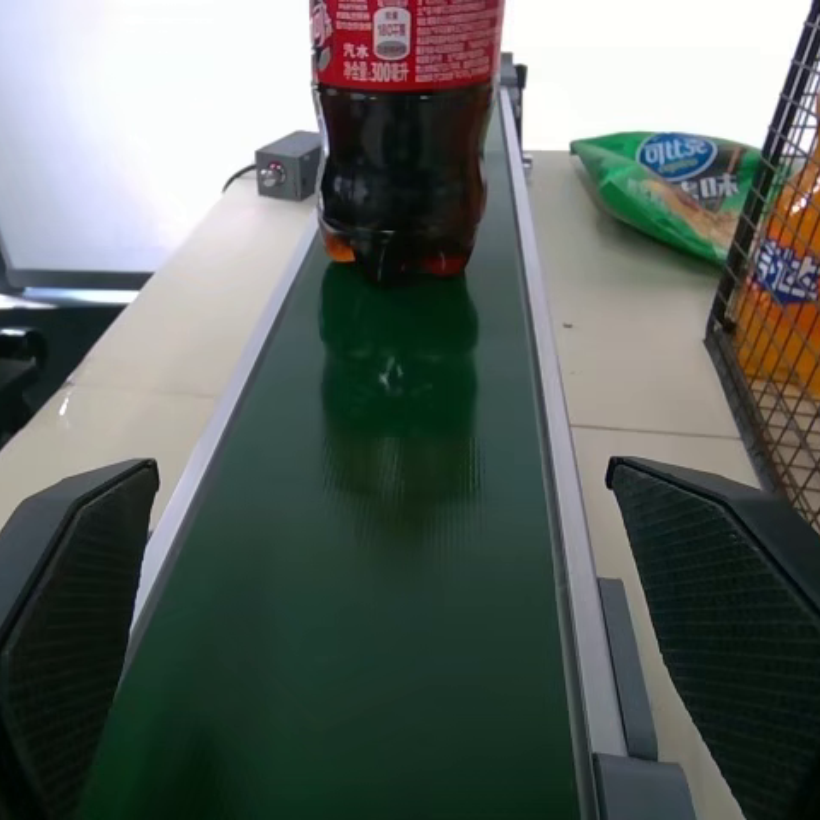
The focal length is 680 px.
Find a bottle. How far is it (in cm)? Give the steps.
Position in the image: (398, 144)
Edges: (323, 140), (484, 140)
Span in pixels = 484 − 323 = 161 px
Real span ≈ 5.1 cm
Distance from the camera = focal length × real span / span in pixels = 680 × 5.1 / 161 = 21.5 cm
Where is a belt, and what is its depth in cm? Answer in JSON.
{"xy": [373, 566], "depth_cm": 13.5}
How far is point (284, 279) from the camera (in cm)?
24.4
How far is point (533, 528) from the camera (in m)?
0.141
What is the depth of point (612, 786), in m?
0.098
